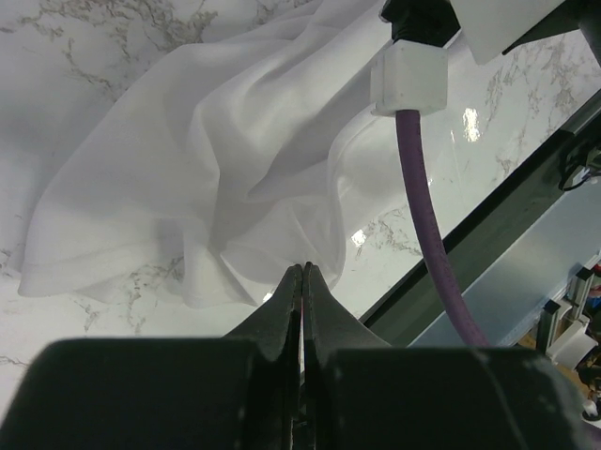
<question>For the surface at (281, 67) and the surface at (492, 54), which is farther from the camera?</question>
<answer>The surface at (281, 67)</answer>
<question>For the log: distance between the surface at (195, 413) and the surface at (547, 237)? Roughly is fine.</question>
<answer>72 cm</answer>
<question>Which one is deeper in the image, the surface at (195, 413) or the surface at (170, 178)?</question>
<answer>The surface at (170, 178)</answer>
<question>Can you tell me which is farther away, the surface at (56, 102) or the surface at (547, 237)?</question>
<answer>The surface at (547, 237)</answer>
